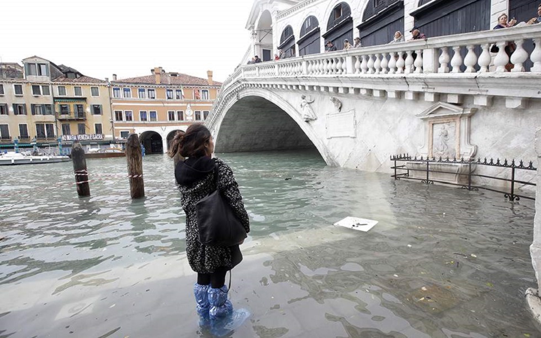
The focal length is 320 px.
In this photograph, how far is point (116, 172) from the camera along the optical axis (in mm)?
14977

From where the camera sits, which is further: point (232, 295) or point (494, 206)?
point (494, 206)

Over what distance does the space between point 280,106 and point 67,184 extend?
916 cm

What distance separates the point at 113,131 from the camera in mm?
36812

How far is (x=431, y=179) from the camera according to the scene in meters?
7.15

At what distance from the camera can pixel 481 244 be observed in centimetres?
358

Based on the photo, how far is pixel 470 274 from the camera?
9.50ft

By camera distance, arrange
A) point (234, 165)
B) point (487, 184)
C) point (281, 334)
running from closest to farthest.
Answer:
point (281, 334)
point (487, 184)
point (234, 165)

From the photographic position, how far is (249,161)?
17.7m

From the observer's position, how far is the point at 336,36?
608 inches

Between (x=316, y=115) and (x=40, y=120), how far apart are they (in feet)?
114

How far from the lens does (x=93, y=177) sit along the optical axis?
12586mm

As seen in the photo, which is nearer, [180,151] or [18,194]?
[180,151]

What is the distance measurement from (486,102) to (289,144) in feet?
71.7

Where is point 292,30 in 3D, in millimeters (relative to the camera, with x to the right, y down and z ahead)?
(1361, -8628, 19859)

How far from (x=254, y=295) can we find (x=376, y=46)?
7520mm

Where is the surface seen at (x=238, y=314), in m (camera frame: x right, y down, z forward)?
(-0.25, 1.12, 2.45)

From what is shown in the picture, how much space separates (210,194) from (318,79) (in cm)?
956

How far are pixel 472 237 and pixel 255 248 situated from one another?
8.53ft

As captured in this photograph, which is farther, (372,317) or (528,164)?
(528,164)

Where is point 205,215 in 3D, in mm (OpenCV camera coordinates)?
(-420, 299, 2062)

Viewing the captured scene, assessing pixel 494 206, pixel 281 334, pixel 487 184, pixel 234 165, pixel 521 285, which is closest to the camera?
pixel 281 334

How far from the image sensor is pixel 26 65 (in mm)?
34188
